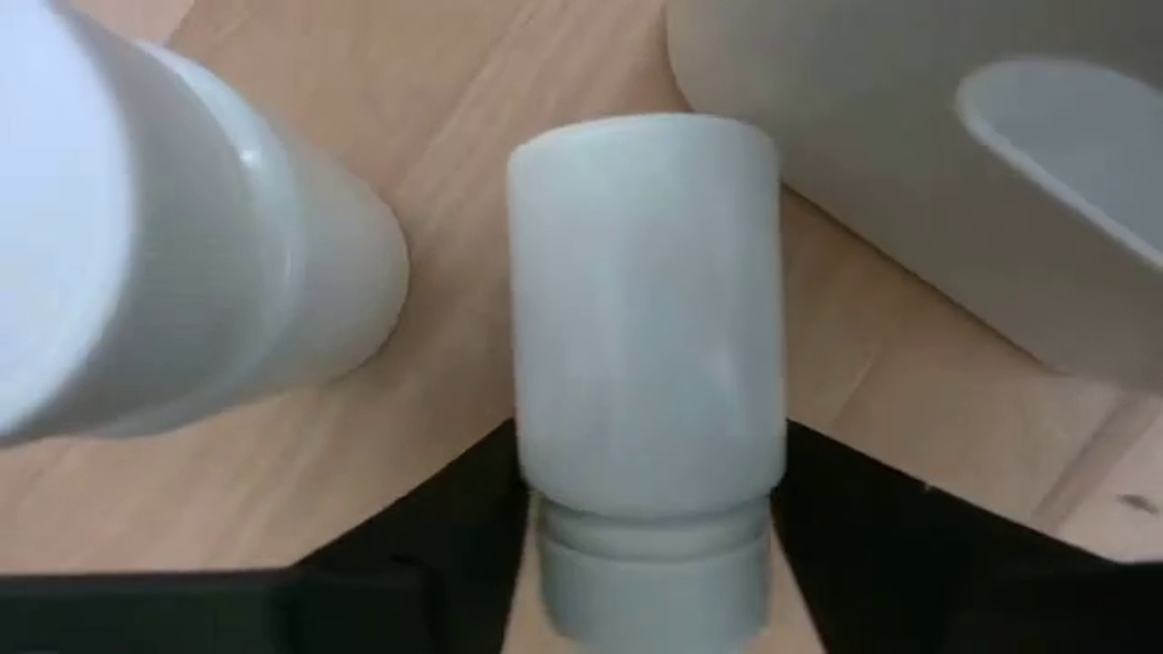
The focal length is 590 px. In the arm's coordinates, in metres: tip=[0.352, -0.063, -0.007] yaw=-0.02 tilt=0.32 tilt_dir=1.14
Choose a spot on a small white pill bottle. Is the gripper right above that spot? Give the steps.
Small white pill bottle: pixel (646, 366)
Going straight down, the gripper lands at: (640, 435)
Error right in the picture ~ -0.006 m
Error up in the picture ~ 0.017 m
Picture right, in the arm's axes = (cos(yaw), sin(yaw)) = (cos(-0.02), sin(-0.02)) = (1.000, -0.020)
Picture up, in the arm's axes = (-sin(yaw), cos(yaw)) = (0.020, 1.000)
Move = error right * picture right + error up * picture up = -0.006 * (1.000, -0.020) + 0.017 * (0.020, 1.000) = (-0.006, 0.017) m
New position = tip + move = (0.352, -0.063) + (-0.006, 0.017) = (0.346, -0.046) m
Distance to move = sqrt((-0.006)**2 + 0.017**2) = 0.018 m
Lined up (within 0.02 m)? 0.018 < 0.02, so yes
